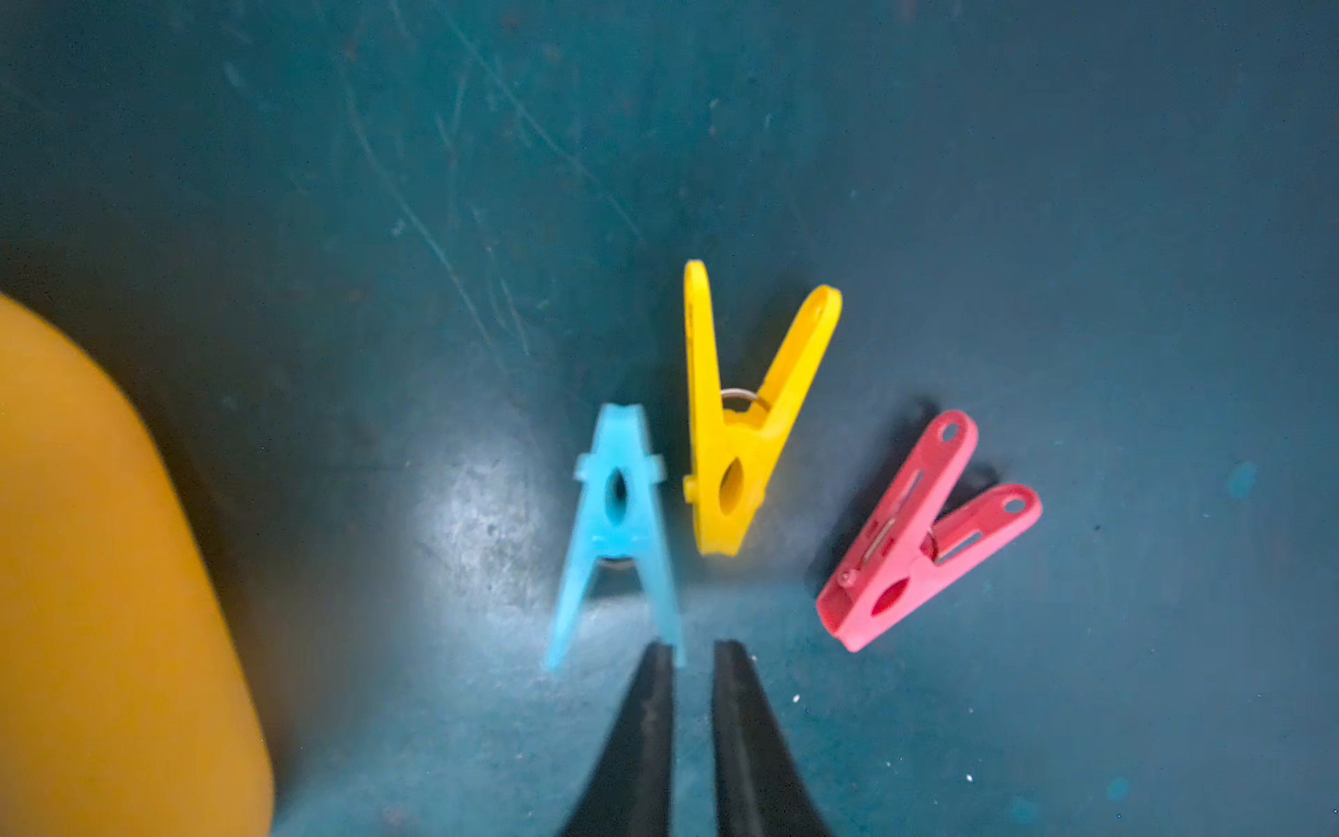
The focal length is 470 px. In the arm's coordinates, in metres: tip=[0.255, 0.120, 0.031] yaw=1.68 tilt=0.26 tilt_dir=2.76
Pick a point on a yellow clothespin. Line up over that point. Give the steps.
Yellow clothespin: at (736, 440)
Spot straight below the gripper: (680, 619)
Gap right in the image ≈ 0.009 m
Gap up in the image ≈ 0.045 m
Image right, in the arm's axes = (cos(yaw), sin(yaw)) = (cos(1.68), sin(1.68)) = (-0.109, 0.994)
Image up, in the arm's axes = (-sin(yaw), cos(yaw)) = (-0.994, -0.109)
Move = gap right × image right + gap up × image up = 0.009 × (-0.109, 0.994) + 0.045 × (-0.994, -0.109) = (-0.046, 0.004) m
Goal = tip + move = (0.255, 0.120) + (-0.046, 0.004) = (0.209, 0.124) m
Length of the move = √((-0.046)² + 0.004²) = 0.046 m
Lined up before moving (within 0.02 m)? 0.046 ≥ 0.02, so no
